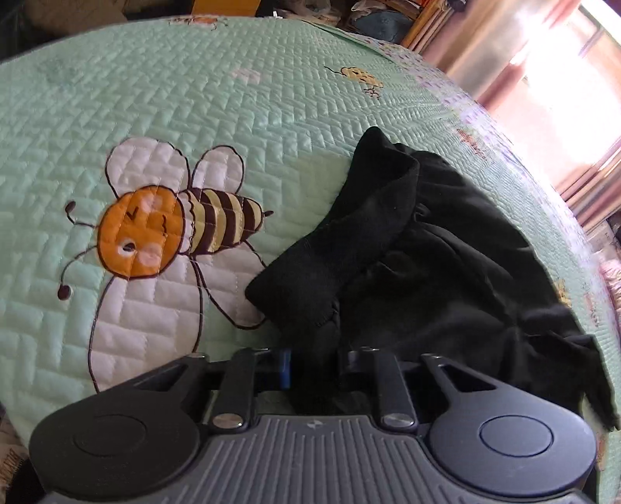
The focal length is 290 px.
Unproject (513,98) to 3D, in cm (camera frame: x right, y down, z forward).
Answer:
(149.4, -126.6, 150.7)

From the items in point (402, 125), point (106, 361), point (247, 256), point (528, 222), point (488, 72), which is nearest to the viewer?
point (106, 361)

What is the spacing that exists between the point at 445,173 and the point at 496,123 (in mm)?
1236

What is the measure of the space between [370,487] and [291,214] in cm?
18.8

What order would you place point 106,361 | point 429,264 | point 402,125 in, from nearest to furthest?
1. point 106,361
2. point 429,264
3. point 402,125

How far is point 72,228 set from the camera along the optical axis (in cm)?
12.6

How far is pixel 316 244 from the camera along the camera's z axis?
0.563ft

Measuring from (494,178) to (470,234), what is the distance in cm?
36.3

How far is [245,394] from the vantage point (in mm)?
69

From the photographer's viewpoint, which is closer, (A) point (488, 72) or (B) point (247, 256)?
(B) point (247, 256)

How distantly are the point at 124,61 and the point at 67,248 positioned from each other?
26.5cm

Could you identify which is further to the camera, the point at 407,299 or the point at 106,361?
the point at 407,299

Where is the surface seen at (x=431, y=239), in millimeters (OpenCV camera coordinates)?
(95, -22, 221)

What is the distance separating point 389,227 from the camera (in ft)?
0.677

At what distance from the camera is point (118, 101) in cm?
19.0

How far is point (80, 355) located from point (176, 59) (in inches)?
13.56

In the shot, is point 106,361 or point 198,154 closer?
point 106,361

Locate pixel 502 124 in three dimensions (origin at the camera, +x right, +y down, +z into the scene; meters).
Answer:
(1.447, -1.094, 1.679)

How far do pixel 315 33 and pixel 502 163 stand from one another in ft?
1.957

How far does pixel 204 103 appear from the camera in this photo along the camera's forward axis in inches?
9.31

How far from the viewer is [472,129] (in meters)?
0.679

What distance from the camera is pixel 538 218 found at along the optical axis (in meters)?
0.555

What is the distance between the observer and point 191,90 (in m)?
0.239
